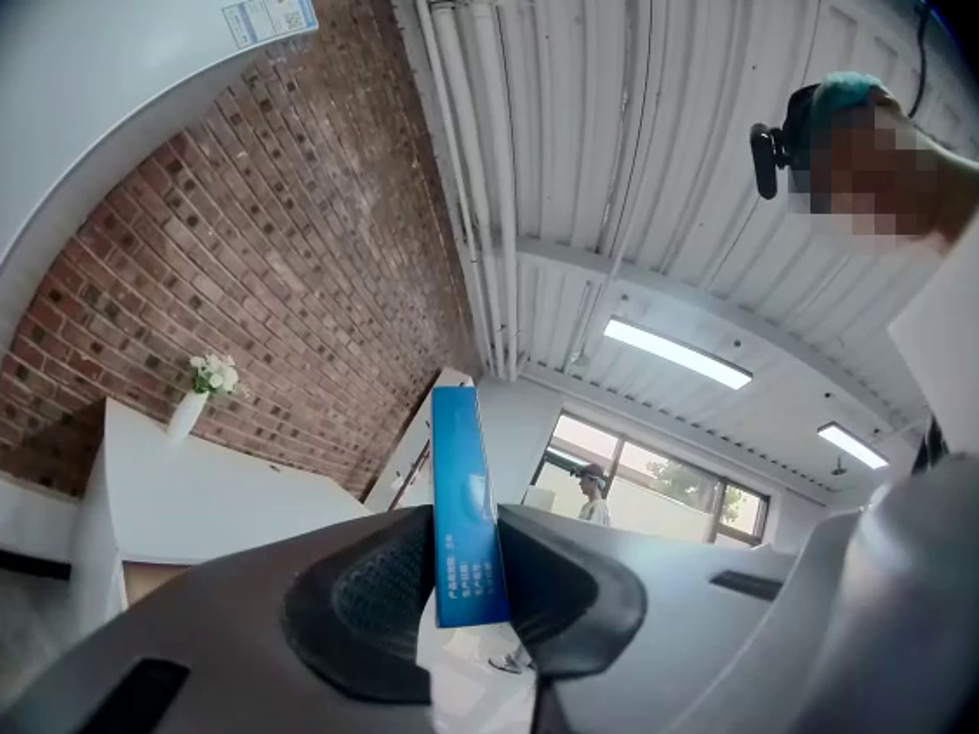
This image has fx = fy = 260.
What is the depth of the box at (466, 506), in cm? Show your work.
Physical size ≈ 2.4 cm
Endpoints: (433, 508), (494, 505)
Size in the image = √((494 - 433)² + (508 - 505)²) = 61 px
Depth = focal length · physical size / size in the image = 260 · 2.4 / 61 = 10.2 cm
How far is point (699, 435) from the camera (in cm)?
252.2
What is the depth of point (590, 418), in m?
3.23
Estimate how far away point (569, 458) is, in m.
3.11
